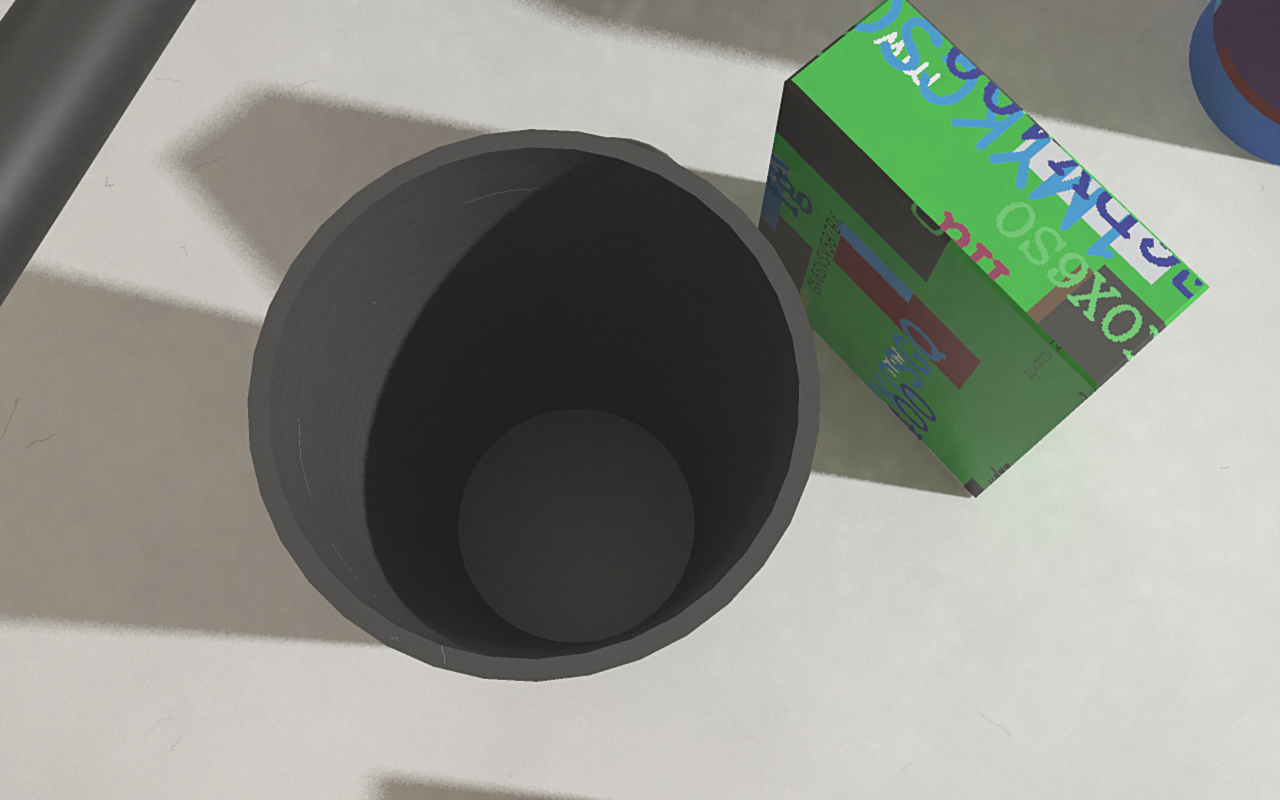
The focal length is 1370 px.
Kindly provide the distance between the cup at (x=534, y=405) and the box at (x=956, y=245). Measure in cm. It comes to 10.8 cm.
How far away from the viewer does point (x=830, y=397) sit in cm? Close to 30.7 cm.
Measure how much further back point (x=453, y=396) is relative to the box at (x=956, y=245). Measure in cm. Point (x=453, y=396) is 4.6 cm farther back.
